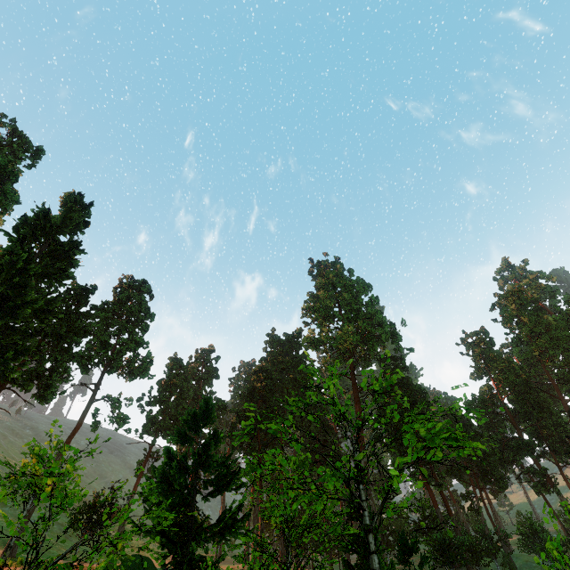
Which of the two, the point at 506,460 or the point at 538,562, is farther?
the point at 506,460

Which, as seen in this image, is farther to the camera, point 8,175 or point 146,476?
point 8,175

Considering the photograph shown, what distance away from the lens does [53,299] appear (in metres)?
26.5

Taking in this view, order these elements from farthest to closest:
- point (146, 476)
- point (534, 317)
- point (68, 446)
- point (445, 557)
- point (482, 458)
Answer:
point (534, 317) → point (482, 458) → point (445, 557) → point (146, 476) → point (68, 446)

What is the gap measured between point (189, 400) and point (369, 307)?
3541 cm

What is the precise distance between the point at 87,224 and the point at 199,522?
102ft

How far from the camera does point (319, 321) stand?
52.8m

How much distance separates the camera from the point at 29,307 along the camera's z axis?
2327 cm

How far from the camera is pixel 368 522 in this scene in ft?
41.7

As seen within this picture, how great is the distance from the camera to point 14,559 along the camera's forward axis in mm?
23734

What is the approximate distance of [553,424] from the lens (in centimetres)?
4359

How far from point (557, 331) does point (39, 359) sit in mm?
79727

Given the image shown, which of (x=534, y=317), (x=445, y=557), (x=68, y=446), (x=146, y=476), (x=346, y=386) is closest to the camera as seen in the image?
(x=68, y=446)

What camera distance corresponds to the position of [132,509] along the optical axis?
8.73m

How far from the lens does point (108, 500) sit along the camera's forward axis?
795cm

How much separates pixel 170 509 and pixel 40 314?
2072 centimetres

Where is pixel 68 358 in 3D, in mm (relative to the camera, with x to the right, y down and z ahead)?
(-24160, 8186, 31750)

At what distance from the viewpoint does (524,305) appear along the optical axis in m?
58.0

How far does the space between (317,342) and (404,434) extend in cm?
3613

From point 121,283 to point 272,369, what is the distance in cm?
3028

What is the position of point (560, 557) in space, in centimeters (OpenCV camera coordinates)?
(490, 484, 507)

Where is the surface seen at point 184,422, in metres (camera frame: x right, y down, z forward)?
(-7.23, 9.94, 20.58)

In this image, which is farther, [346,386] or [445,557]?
[346,386]
